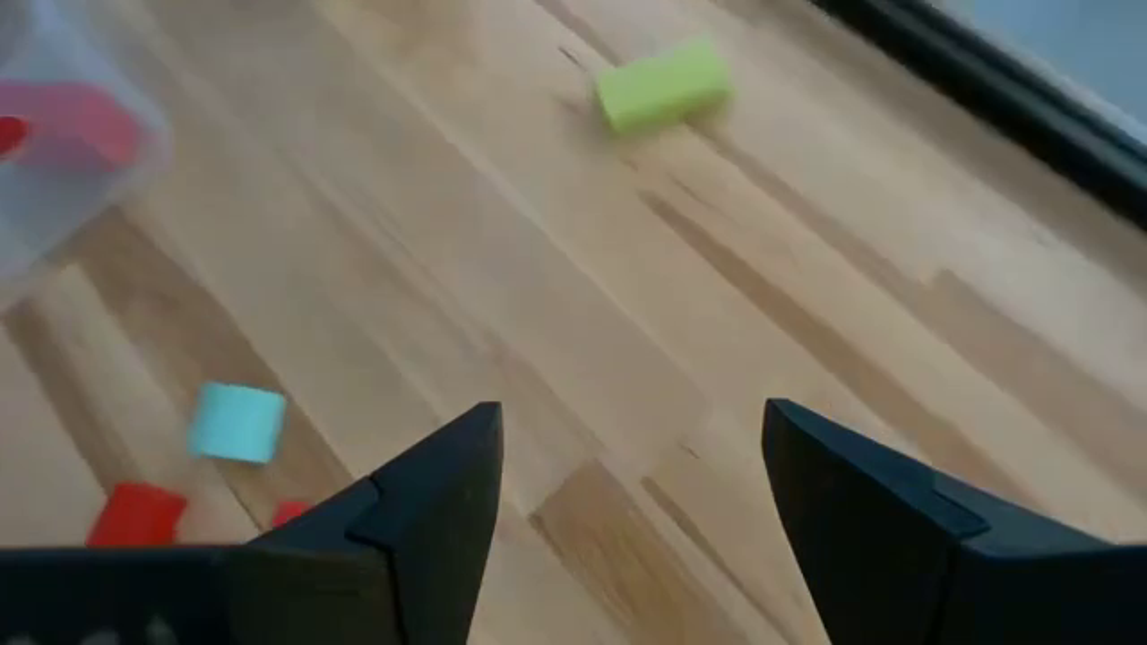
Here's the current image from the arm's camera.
Question: Judging by the image, how wide do you think the teal cube at (237, 425) is? Give it in millimetres. A rough figure will do.
Answer: 35 millimetres

Question: How long is the yellow-green bar at (662, 85) physically? Give it in millimetres. A rough figure will do.
Answer: 64 millimetres

Question: How far would I have to move to get from the teal cube at (237, 425) to the yellow-green bar at (662, 85) in a straight line? Give it in millimetres. A rough figure will do.
Answer: 242 millimetres

Question: Could you tell me whether the yellow-green bar at (662, 85) would fit into a gap 23 millimetres wide? Reply YES or NO.
Answer: NO

Question: What's the distance from my viewpoint to the yellow-green bar at (662, 85)? Give it in millimetres. A rough figure will do.
Answer: 273 millimetres

